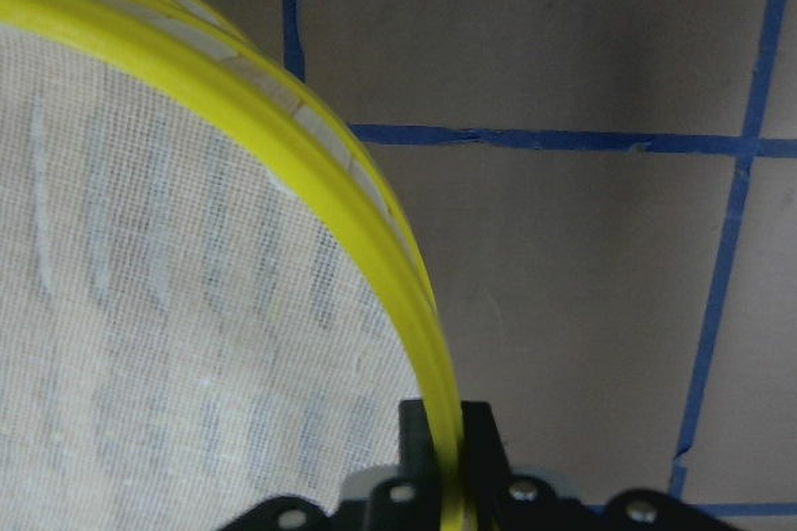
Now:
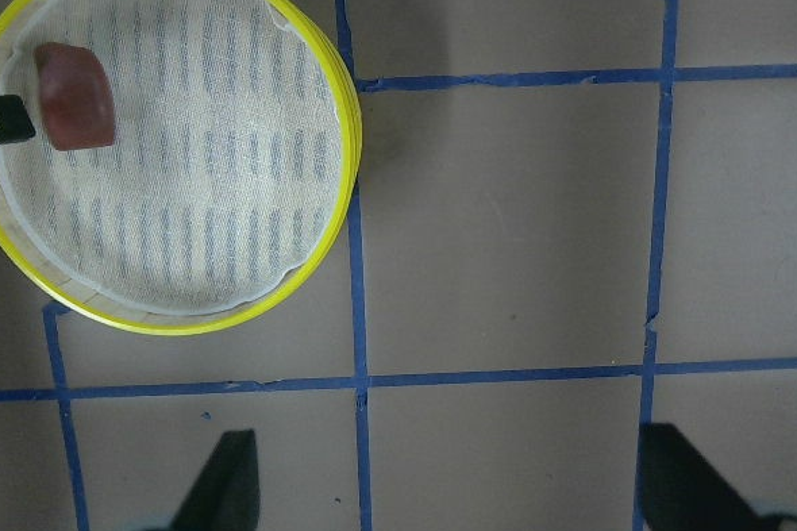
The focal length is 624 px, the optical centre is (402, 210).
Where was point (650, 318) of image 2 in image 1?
[681, 452]
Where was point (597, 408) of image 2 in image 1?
out of view
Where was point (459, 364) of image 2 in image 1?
hidden
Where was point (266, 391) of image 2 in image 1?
hidden
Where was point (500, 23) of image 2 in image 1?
[524, 58]
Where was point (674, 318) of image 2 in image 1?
[711, 453]
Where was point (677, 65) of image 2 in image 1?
[763, 134]
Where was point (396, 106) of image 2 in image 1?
hidden
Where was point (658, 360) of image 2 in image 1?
[685, 500]
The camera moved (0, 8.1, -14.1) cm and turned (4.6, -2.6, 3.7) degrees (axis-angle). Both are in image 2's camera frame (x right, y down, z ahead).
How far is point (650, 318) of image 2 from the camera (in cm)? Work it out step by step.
Same point in image 1: (681, 452)
Lens distortion: small
Corrected for the turn = (681, 452) rotated by (-4.6, 2.6, -3.7) degrees = (744, 497)
Disparity in y = 497 - 318 = 179 px
Pixels from centre = 497 - 210 = 287 px
Depth = (focal length * move down - pixels from centre * move ahead) / disparity = (624 * 8.1 - 287 * (-14.1)) / 179 = (5054.4 - (-4046.7)) / 179 = 9101.1 / 179 = 50.8 cm
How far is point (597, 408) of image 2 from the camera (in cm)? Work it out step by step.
Same point in image 1: out of view, so can't triangulate
Depth ≈ 52.2 cm
